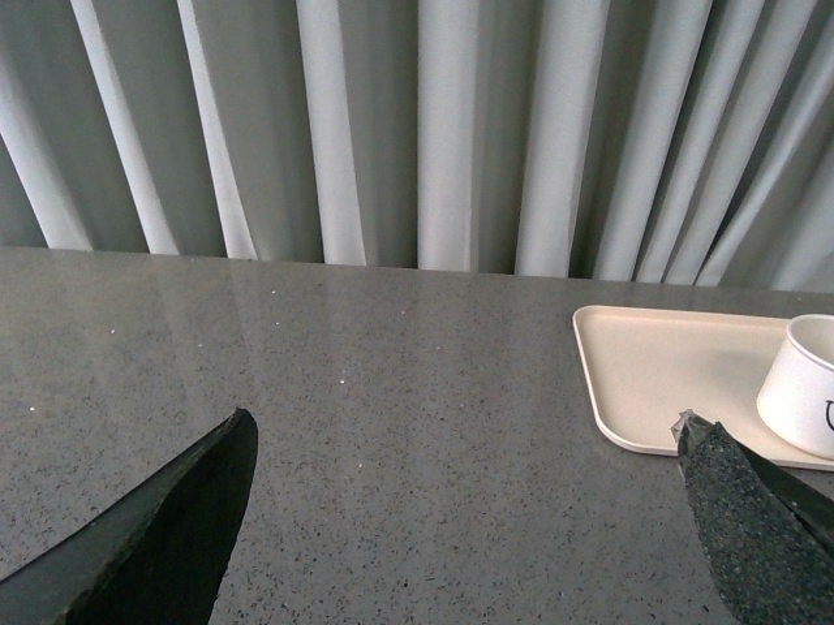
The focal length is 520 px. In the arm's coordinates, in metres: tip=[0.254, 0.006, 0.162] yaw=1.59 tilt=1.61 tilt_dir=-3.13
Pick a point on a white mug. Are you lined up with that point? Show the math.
White mug: at (795, 402)
Where the gripper would land if lowered vertically: below the image
Offset right in the image ≈ 0.288 m
Offset up in the image ≈ 0.239 m
Image right, in the arm's axes = (cos(yaw), sin(yaw)) = (cos(1.59), sin(1.59)) = (-0.019, 1.000)
Image up, in the arm's axes = (-sin(yaw), cos(yaw)) = (-1.000, -0.019)
Move = offset right · image right + offset up · image up = 0.288 · (-0.019, 1.000) + 0.239 · (-1.000, -0.019) = (-0.244, 0.283) m
New position = tip + move = (0.254, 0.006) + (-0.244, 0.283) = (0.010, 0.289) m
Distance to move = √((-0.244)² + 0.283²) = 0.374 m
Lined up (within 0.02 m)? 0.374 ≥ 0.02, so no
